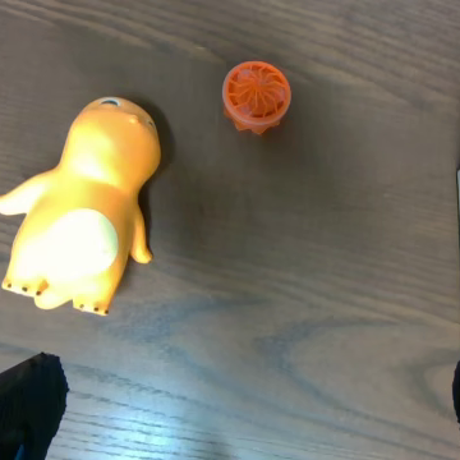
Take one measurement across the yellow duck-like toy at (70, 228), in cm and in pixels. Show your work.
Real size ≈ 11.4 cm
Edges: (65, 301), (80, 114)
Apparent size = √((80 - 65)² + (301 - 114)²) = 188 px
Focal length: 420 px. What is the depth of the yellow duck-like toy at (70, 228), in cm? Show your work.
Distance from the camera = focal length × real size / apparent size = 420 × 11.4 / 188 = 25.5 cm
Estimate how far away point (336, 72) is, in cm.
34.8
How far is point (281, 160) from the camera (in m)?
0.330
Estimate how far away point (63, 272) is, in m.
0.237
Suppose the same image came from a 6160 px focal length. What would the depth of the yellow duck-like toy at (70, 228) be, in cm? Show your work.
Distance from the camera = focal length × real size / apparent size = 6160 × 11.4 / 188 = 373.5 cm
